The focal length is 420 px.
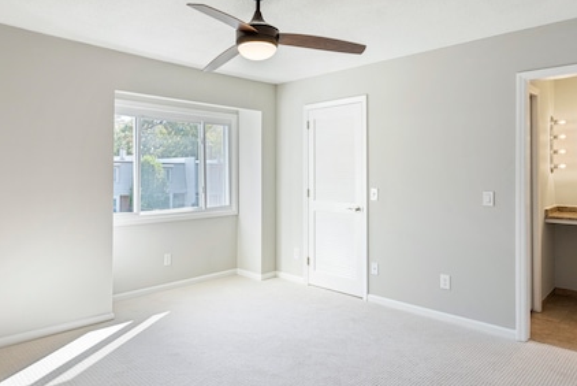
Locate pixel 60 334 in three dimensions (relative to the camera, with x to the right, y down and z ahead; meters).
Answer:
(-1.89, 1.17, 3.36)

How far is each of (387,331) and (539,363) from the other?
3.43 feet

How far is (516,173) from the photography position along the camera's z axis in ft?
11.5

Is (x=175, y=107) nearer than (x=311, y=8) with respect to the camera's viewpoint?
No

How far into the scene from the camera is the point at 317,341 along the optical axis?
3.41 metres

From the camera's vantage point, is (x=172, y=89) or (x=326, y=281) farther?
(x=326, y=281)

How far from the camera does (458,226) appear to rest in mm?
3865

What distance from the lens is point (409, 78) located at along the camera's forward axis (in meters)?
4.09

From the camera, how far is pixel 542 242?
4.50 m

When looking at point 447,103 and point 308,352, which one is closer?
point 308,352

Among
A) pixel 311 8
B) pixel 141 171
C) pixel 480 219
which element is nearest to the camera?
pixel 311 8

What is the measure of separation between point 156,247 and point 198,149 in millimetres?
1282

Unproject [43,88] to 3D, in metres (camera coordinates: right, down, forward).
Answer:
(-2.00, -0.85, 3.21)

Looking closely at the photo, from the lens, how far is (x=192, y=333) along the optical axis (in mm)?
3463

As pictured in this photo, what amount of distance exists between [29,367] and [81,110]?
6.64 ft

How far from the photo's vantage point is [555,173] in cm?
501

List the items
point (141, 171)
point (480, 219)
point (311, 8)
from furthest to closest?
point (141, 171)
point (480, 219)
point (311, 8)

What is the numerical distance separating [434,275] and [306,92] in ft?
7.91

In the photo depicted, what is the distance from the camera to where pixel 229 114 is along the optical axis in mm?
5311

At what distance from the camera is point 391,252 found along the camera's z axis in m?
4.29

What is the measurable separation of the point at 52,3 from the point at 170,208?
2644 millimetres

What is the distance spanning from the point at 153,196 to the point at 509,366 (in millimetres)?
3601

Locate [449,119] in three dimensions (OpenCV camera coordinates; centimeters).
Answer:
(141, -66, 387)
